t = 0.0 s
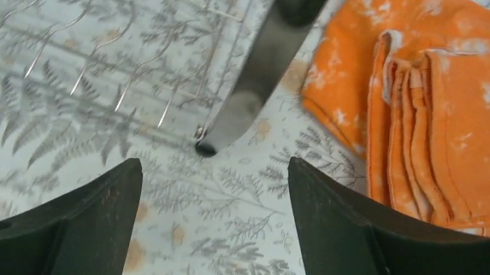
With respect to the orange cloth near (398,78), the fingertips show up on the left side of the frame.
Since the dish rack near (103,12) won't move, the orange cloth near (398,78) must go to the left in the image to meet it.
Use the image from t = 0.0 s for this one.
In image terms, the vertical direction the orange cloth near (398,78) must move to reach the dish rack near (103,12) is up.
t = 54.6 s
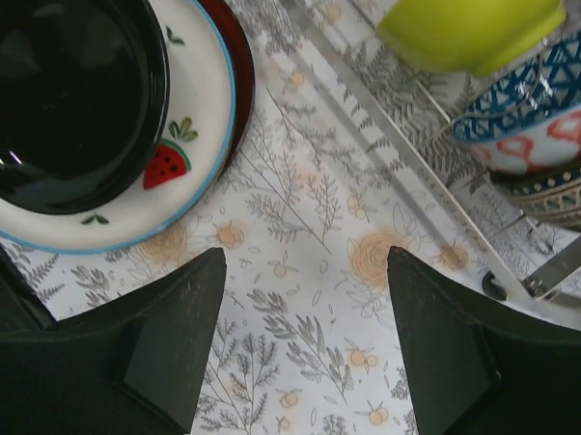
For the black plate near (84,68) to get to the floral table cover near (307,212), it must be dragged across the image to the right.
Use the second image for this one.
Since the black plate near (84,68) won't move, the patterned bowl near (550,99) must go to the left in the image to meet it.
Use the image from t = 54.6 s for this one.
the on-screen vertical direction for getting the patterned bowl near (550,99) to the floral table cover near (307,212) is down
